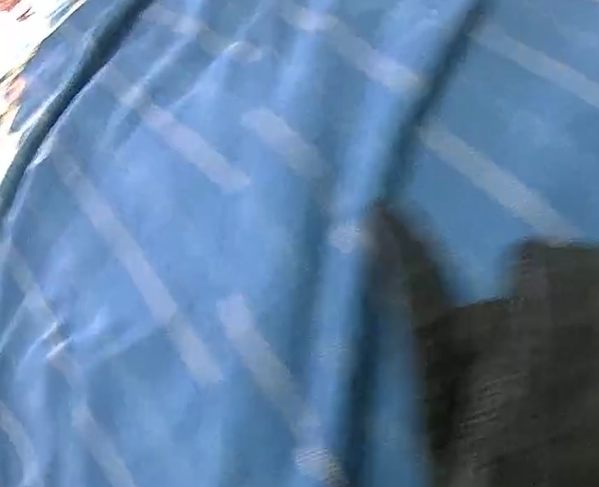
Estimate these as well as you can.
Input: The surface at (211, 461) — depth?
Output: Maybe 20.3 cm.
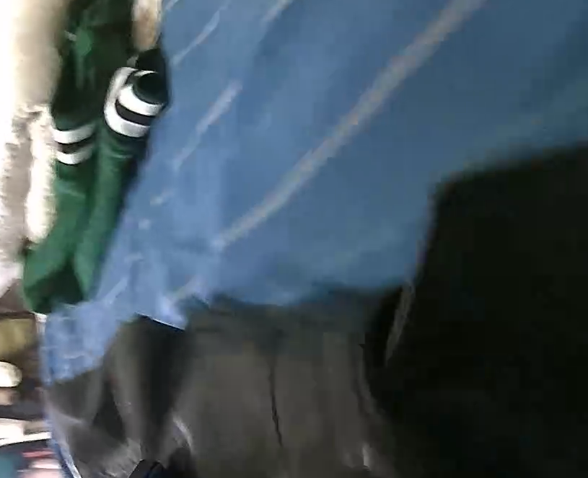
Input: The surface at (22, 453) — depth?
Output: Maybe 144.1 cm.
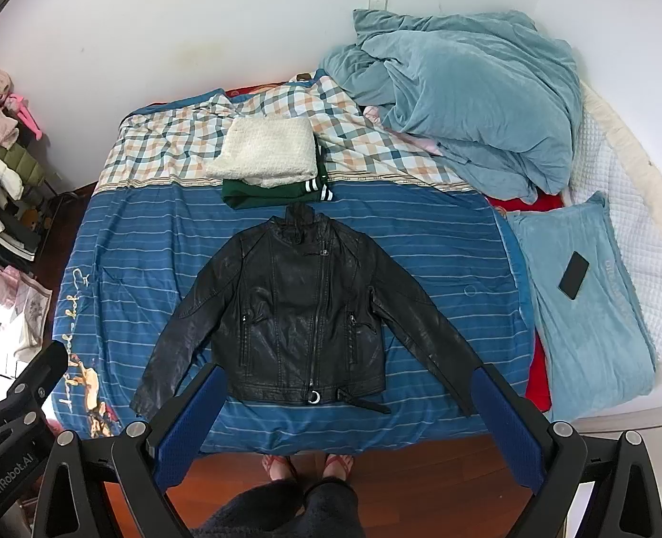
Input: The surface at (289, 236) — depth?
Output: Maybe 78.3 cm.
